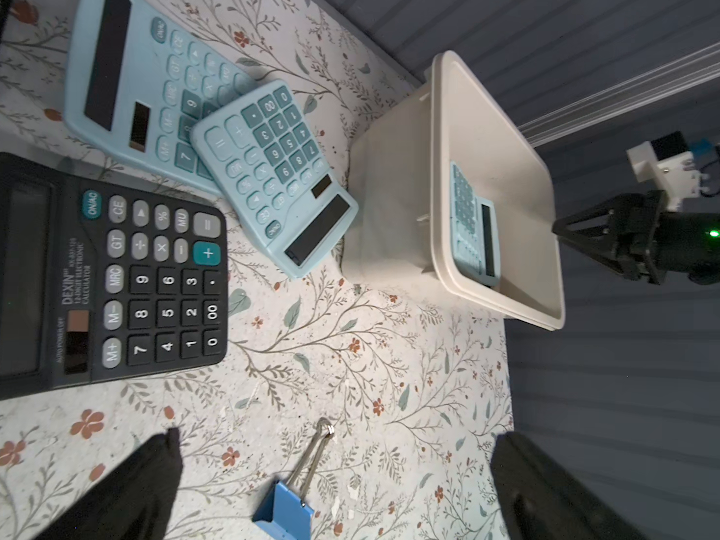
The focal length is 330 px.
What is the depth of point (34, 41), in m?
0.22
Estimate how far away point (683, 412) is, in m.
0.50
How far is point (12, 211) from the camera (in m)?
0.17
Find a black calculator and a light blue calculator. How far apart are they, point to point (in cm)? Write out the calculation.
Black calculator: pixel (98, 294), depth ≈ 20.2 cm
Light blue calculator: pixel (475, 243), depth ≈ 40.0 cm
Gap in the image plane ≈ 31.9 cm
Depth gap = 40.0 − 20.2 = 19.8 cm
Straight-line distance = √(gap in the image plane² + depth gap²) = √(31.9² + 19.8²) = 37.5 cm
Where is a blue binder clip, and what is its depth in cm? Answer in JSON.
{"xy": [285, 514], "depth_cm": 26.8}
